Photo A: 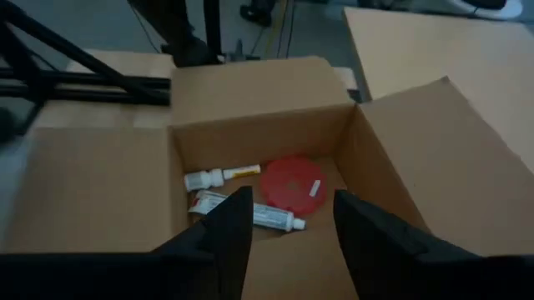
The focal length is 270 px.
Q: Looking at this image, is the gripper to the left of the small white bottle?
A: Nope.
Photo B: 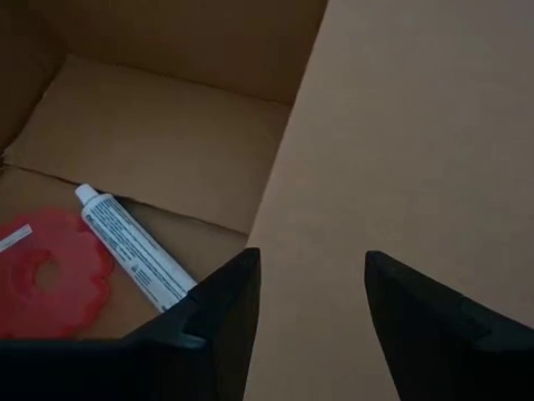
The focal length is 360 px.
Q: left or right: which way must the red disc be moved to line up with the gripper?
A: right
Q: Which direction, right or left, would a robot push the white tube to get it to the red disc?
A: left
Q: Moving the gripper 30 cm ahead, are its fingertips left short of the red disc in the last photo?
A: Nope.
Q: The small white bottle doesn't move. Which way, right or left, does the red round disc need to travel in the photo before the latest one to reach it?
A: left
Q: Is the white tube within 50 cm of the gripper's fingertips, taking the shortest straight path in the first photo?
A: Yep.
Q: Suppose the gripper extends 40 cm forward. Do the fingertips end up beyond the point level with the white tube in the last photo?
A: Yep.
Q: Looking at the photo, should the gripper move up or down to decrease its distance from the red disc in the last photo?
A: down
